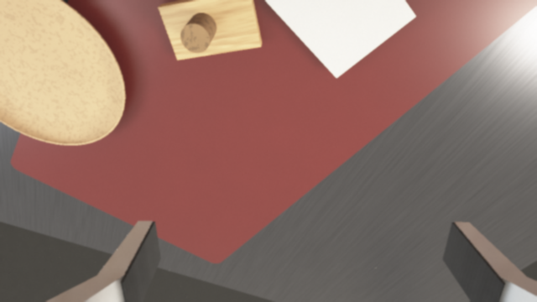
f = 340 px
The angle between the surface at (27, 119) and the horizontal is 23 degrees.
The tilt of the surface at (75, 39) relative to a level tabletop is 0 degrees.
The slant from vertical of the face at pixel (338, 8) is 90 degrees.
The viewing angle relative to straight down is 38 degrees.
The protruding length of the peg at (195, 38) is 0.03 m.
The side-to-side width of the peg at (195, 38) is 0.02 m.
